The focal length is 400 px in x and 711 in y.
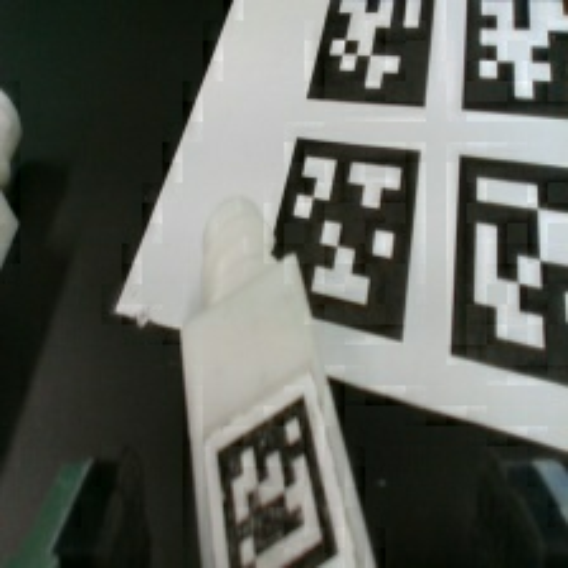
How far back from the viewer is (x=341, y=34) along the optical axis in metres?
0.18

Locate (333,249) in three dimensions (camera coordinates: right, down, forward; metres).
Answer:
(0.016, -0.006, 0.136)

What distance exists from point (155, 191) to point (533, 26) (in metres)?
0.16

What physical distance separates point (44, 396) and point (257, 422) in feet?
0.30

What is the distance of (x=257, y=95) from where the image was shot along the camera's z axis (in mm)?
176

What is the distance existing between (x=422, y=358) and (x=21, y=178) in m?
0.18

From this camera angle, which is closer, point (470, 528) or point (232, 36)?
point (470, 528)

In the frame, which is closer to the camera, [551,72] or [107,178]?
[551,72]

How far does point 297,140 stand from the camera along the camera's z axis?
16.0 cm

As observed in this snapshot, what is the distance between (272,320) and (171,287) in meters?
0.06

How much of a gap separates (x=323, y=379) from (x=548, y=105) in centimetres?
11.3

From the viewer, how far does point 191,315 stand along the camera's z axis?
0.14 m

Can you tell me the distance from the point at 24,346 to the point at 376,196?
0.431ft

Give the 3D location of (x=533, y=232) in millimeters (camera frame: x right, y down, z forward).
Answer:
(76, -8, 124)

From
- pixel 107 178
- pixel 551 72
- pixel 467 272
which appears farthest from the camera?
pixel 107 178

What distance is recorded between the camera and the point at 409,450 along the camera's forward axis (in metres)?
0.11

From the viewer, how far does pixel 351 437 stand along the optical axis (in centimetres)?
11.1

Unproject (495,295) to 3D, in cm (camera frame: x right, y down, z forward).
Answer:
(6.1, 0.3, 11.9)

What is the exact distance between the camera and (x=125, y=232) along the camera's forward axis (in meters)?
0.16

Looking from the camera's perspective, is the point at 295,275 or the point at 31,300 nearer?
the point at 295,275

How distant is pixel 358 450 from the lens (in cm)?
10.9

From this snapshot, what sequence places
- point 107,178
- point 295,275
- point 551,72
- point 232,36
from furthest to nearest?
1. point 232,36
2. point 107,178
3. point 551,72
4. point 295,275

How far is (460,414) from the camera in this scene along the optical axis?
10.8 centimetres
